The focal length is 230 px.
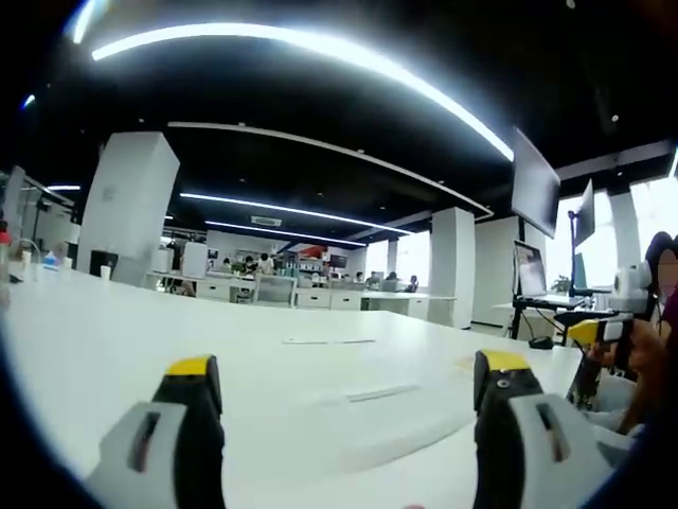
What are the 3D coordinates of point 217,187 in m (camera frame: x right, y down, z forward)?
(-2.597, -1.385, 3.965)

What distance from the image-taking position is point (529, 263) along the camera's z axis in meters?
0.740

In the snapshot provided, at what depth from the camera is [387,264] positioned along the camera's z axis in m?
6.044

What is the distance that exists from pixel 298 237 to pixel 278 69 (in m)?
4.412

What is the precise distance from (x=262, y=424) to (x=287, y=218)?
5.413 m

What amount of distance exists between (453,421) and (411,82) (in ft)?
7.141

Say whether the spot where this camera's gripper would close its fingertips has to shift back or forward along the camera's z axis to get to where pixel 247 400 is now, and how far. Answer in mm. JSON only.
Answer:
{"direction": "forward", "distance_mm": 127}

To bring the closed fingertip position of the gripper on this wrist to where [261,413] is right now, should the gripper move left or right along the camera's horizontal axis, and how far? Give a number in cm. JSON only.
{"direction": "left", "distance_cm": 10.6}

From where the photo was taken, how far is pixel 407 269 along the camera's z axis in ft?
19.762

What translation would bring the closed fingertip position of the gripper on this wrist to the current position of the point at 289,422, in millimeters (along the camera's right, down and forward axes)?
(-65, 163, 94)

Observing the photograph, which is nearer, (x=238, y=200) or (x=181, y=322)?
(x=181, y=322)

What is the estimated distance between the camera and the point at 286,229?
18.277 ft

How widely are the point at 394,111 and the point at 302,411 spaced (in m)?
2.746

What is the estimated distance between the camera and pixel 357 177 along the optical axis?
3761 mm

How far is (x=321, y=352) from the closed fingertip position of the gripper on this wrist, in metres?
0.451

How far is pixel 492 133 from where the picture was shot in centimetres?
182.4

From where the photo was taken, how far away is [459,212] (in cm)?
435.2

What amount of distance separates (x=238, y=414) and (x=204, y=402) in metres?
0.227

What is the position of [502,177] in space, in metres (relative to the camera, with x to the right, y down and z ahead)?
(2.846, -1.362, 3.068)

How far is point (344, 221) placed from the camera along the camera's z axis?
5.585 m

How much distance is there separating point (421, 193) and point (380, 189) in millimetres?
821

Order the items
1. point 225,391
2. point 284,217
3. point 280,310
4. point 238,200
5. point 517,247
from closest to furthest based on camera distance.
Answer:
point 225,391
point 517,247
point 280,310
point 238,200
point 284,217

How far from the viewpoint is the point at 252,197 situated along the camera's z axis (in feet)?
14.912

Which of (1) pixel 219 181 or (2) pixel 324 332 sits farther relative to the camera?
(1) pixel 219 181

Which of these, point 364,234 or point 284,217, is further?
point 364,234

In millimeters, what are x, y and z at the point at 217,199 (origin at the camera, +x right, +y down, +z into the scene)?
(-2867, -1238, 4436)

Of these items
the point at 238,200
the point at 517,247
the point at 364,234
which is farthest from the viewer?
the point at 364,234
